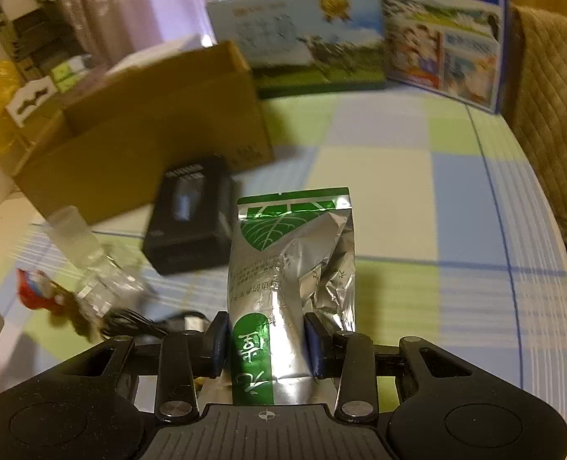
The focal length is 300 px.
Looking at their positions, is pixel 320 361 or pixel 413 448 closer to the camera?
pixel 413 448

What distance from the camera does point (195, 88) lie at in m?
0.298

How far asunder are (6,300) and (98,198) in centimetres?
24.5

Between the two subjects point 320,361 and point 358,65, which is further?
point 358,65

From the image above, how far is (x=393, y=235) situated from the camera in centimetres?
29.1

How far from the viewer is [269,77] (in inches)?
19.70

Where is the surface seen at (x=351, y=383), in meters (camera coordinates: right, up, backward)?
(0.017, -0.036, -0.066)

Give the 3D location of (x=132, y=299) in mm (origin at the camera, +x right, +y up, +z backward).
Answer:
(-144, -66, -266)

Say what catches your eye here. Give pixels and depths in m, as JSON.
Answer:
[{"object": "desk", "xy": [412, 208], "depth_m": 0.308}]

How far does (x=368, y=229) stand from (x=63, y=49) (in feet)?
6.867

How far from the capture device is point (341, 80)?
0.492m

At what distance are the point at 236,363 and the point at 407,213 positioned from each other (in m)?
0.254

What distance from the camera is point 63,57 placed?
4.340 ft

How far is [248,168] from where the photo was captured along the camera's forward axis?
1.293 ft

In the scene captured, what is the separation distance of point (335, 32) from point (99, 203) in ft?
1.446

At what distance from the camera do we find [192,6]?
1177 mm

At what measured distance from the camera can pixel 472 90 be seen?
0.403m

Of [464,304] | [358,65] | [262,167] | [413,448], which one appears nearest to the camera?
[413,448]
